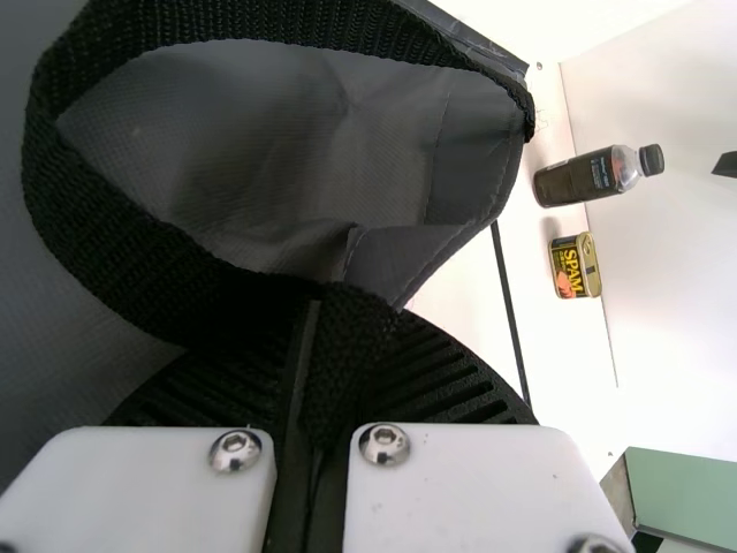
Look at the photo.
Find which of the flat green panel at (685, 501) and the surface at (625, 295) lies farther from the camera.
The flat green panel at (685, 501)
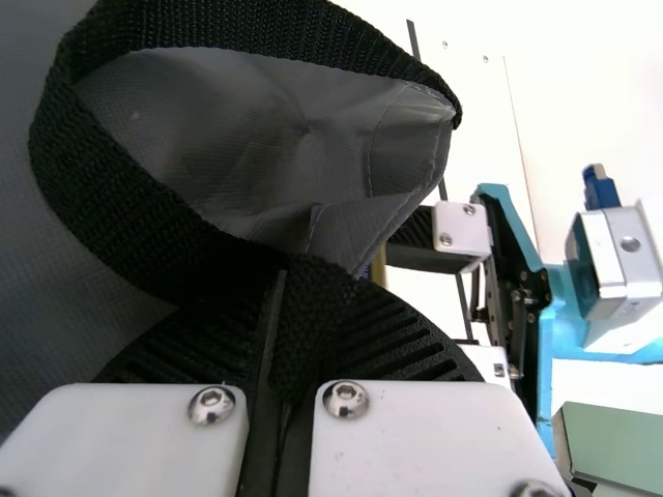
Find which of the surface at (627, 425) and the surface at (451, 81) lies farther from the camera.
The surface at (627, 425)
